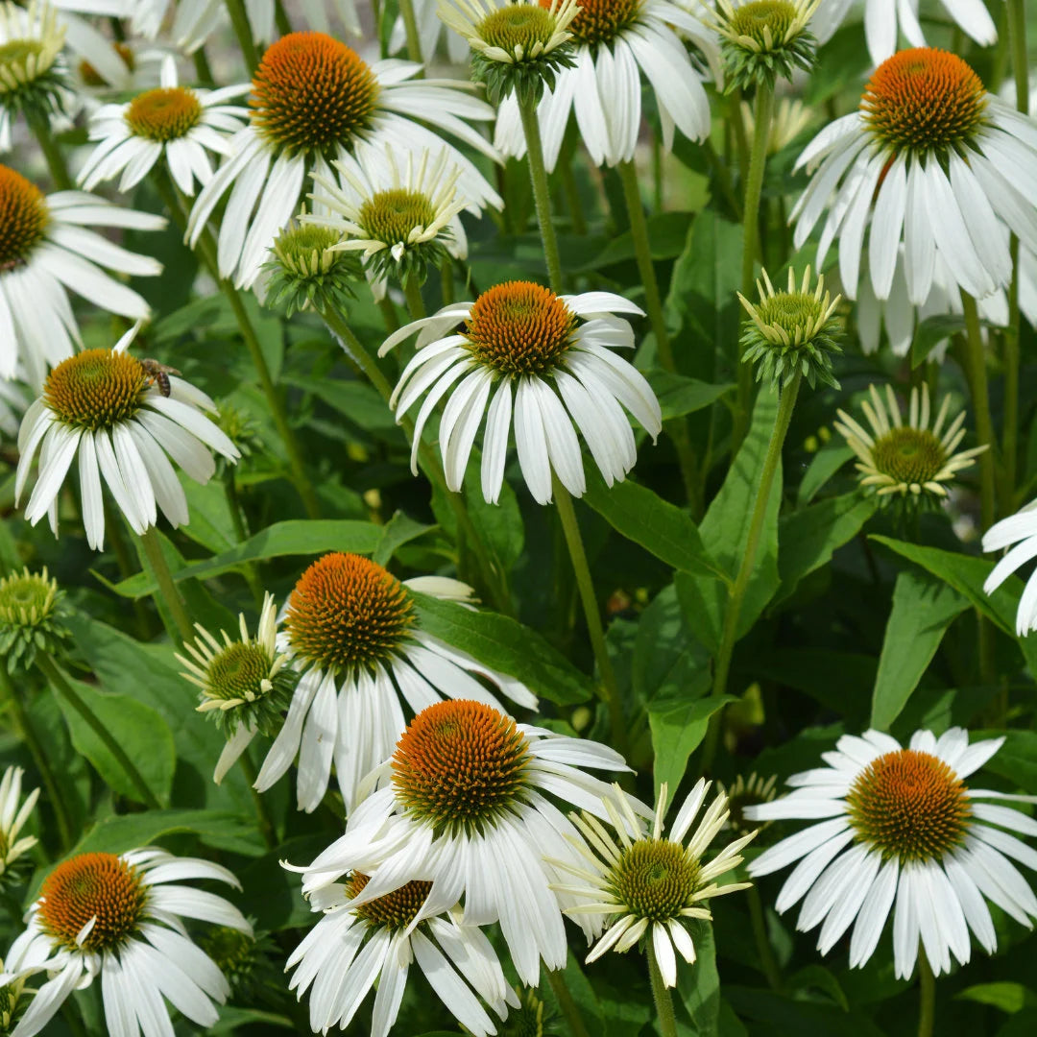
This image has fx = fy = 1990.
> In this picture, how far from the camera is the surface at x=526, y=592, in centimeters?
66.6 centimeters
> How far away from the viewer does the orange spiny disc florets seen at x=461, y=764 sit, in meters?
0.476 meters
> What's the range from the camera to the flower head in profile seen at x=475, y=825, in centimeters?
48.2 centimeters
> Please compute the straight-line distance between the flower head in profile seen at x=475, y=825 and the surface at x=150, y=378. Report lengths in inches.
6.5 inches
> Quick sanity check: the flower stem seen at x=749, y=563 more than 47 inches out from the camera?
No
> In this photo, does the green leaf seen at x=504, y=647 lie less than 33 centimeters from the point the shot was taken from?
No
